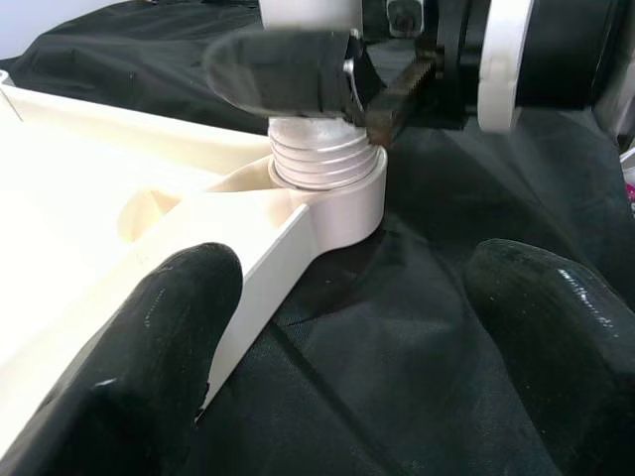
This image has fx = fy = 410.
[INFO] depth to the corner socket seen at (347, 203) (cm): 18.2
[INFO] estimated depth of the surface at (446, 59) (cm): 13.3
[INFO] the surface at (264, 194) depth (from camera) (cm): 18.7
[INFO] estimated 3D distance, the corner socket seen at (347, 203) to the surface at (193, 90) (cm): 18.8
[INFO] the surface at (193, 90) z-depth (cm): 30.4
[INFO] farther from lens, the surface at (285, 387) or the surface at (164, 158): surface at (164, 158)
[INFO] distance camera to the surface at (464, 159) (cm): 22.7
